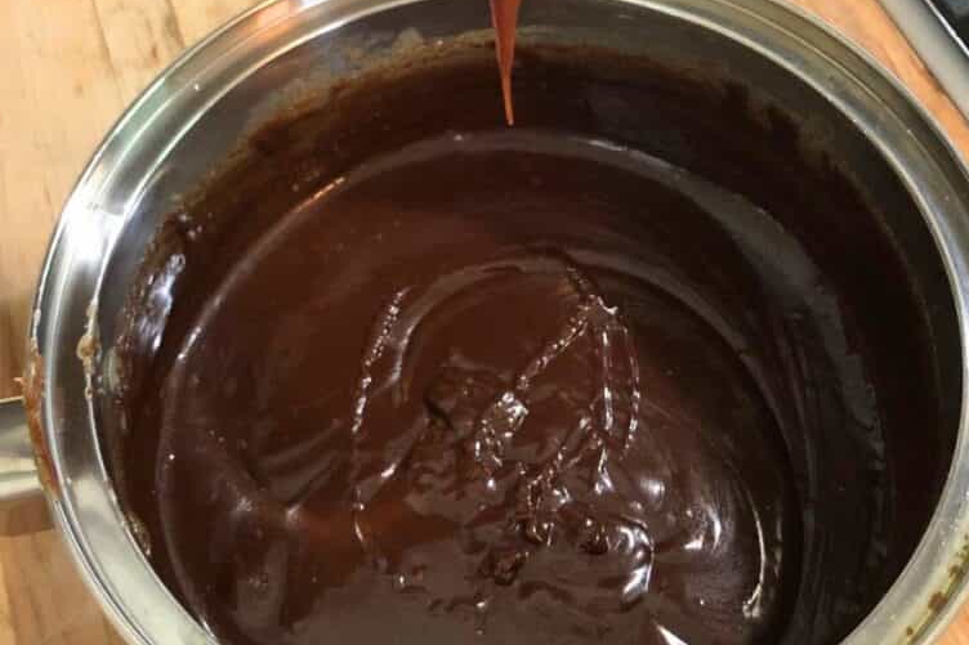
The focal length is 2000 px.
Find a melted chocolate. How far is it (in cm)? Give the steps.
Pixel: (532, 406)
Opposite edges: (117, 412), (949, 399)
Span in pixels = sqrt((949 - 117)^2 + (412 - 399)^2) = 832 px
Actual span ≈ 16.9 cm
Depth = focal length * actual span / span in pixels = 2000 * 16.9 / 832 = 40.6 cm
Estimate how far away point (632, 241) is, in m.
0.44
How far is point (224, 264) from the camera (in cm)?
42.8
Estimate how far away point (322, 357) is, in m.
0.42
